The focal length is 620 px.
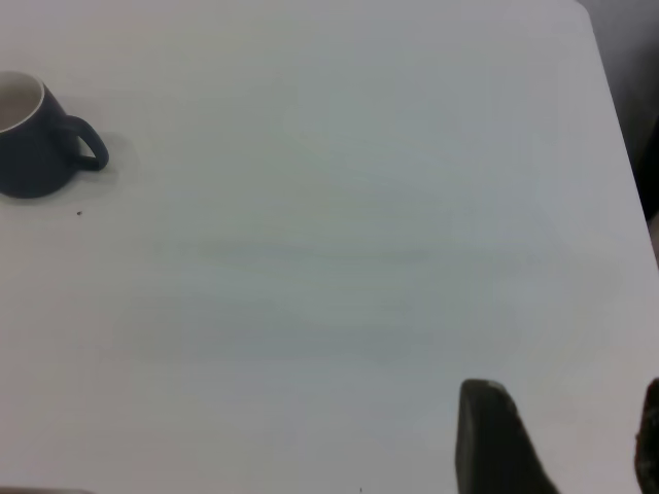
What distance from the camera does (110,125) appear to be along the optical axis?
63.1 centimetres

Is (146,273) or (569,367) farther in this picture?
(146,273)

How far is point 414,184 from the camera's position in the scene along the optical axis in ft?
1.925

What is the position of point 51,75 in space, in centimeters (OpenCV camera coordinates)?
(-28.7, -18.7, 66.9)

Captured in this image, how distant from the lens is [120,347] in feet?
1.652

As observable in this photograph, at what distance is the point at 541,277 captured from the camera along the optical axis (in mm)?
533

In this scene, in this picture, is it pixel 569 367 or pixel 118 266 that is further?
pixel 118 266

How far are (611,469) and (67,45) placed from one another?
66.3cm

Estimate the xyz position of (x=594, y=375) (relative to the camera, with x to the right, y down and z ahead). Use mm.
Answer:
(208, 95, 487)

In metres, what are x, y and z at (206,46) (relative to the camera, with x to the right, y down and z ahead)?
(-0.128, -0.225, 0.690)

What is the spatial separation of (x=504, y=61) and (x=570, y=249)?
0.781 feet

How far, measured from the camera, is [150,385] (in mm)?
487

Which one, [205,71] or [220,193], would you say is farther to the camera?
[205,71]

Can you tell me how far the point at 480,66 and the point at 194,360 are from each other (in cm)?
42.6

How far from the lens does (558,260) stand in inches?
21.29

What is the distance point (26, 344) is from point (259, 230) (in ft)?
0.693

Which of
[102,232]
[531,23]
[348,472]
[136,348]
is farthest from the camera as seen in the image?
[531,23]

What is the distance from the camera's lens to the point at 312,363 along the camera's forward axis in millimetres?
494

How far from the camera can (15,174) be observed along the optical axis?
1.793 feet

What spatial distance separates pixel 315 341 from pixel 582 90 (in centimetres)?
38.9

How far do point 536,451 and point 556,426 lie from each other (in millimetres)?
25

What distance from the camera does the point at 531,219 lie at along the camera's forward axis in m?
0.564

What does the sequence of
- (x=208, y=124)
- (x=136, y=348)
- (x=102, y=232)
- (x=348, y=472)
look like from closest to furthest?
(x=348, y=472)
(x=136, y=348)
(x=102, y=232)
(x=208, y=124)
